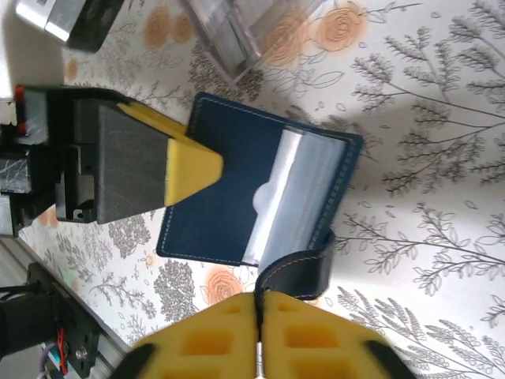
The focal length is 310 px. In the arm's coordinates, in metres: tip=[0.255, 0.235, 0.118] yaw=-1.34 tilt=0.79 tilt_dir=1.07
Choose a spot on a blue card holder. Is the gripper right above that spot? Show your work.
Blue card holder: pixel (213, 227)
Going straight down, the gripper lands at: (366, 257)
Gap right in the picture ≈ -0.082 m
Gap up in the picture ≈ 0.017 m
Picture right, in the arm's axes = (cos(yaw), sin(yaw)) = (cos(-1.34), sin(-1.34)) = (0.229, -0.973)
Picture up, in the arm's axes = (-sin(yaw), cos(yaw)) = (0.973, 0.229)
Move = gap right × picture right + gap up × picture up = -0.082 × (0.229, -0.973) + 0.017 × (0.973, 0.229) = (-0.002, 0.084) m
Target = tip + move = (0.255, 0.235) + (-0.002, 0.084) = (0.253, 0.319) m
Length of the move = √((-0.002)² + 0.084²) = 0.084 m
Lined up (within 0.02 m)? 0.084 ≥ 0.02, so no
